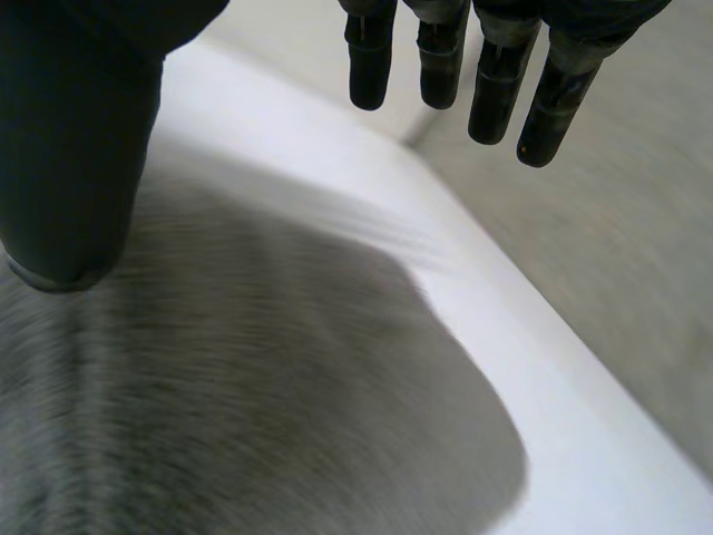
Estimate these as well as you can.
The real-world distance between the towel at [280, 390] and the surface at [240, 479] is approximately 5.0 cm.
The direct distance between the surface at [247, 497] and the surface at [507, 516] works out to 16.1 cm.
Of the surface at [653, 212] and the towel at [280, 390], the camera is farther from the surface at [653, 212].
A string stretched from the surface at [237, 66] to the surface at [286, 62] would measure 12.0 cm.
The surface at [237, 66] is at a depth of 57.8 cm.
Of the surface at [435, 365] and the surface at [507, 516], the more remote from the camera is the surface at [435, 365].
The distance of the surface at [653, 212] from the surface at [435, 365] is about 45.4 cm.
